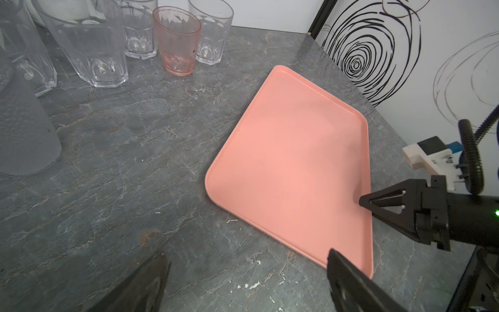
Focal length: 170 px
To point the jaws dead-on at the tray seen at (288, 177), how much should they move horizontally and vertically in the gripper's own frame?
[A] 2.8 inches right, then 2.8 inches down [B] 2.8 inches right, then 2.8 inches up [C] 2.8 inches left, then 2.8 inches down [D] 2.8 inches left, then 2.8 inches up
A

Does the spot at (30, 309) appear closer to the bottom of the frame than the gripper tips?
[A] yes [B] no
A

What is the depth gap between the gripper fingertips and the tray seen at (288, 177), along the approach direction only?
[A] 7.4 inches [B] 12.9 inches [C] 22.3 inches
A

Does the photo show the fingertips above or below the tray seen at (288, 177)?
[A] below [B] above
A

